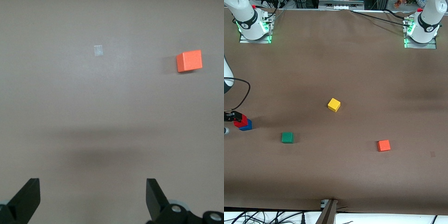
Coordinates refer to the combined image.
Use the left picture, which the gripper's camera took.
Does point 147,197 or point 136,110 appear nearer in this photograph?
point 147,197

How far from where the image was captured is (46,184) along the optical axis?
571mm

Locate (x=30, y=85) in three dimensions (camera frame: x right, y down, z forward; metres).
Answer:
(-0.246, -0.081, 0.534)

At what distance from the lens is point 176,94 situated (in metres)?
0.552

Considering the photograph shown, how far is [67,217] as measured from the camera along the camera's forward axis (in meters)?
0.586

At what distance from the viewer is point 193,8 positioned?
0.524 m

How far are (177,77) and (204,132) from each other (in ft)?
0.628

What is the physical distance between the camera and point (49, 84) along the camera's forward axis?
0.535 m

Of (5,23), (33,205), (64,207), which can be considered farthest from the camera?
(64,207)

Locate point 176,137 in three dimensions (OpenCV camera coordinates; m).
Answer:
(0.199, 0.079, 0.567)

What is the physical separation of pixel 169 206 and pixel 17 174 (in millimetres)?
584

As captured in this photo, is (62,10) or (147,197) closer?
(147,197)

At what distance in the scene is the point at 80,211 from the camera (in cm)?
58.5

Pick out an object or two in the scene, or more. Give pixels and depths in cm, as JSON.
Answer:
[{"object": "orange cube", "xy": [189, 60], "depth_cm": 49.7}]

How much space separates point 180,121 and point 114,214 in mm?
373

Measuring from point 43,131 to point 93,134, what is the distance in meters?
0.155

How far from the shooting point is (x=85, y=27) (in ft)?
1.708

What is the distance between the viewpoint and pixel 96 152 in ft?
1.850
